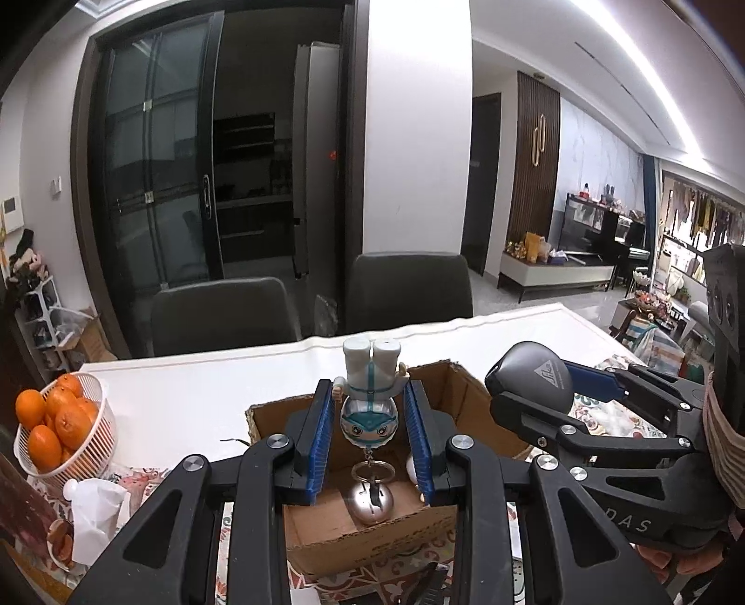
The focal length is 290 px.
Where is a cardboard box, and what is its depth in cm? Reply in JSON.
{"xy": [327, 542], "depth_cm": 13.9}
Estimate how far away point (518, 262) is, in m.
2.39
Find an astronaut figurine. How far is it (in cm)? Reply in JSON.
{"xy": [371, 385], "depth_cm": 10.7}
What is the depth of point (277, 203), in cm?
284.6
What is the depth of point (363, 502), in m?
0.27
